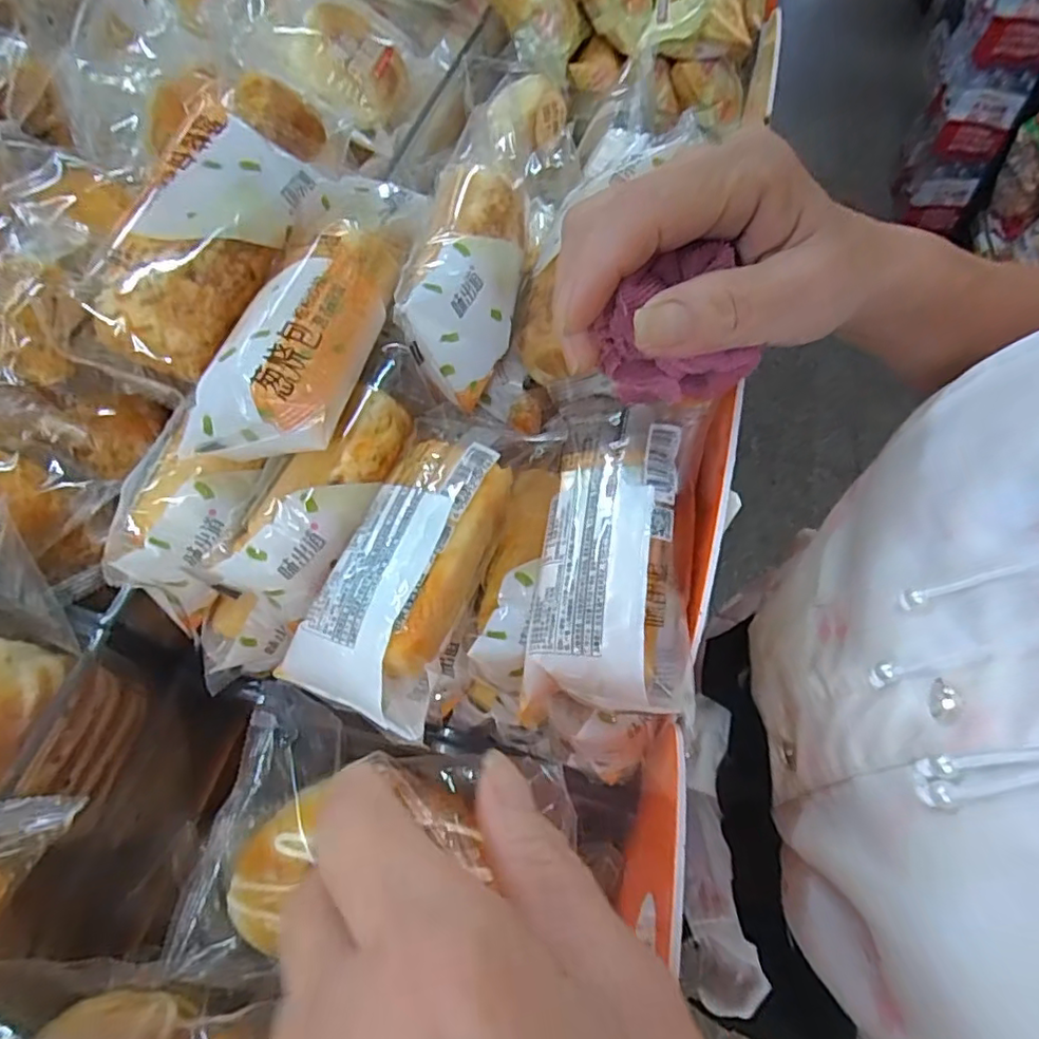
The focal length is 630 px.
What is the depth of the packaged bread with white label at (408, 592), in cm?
25.5
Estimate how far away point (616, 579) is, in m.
0.23
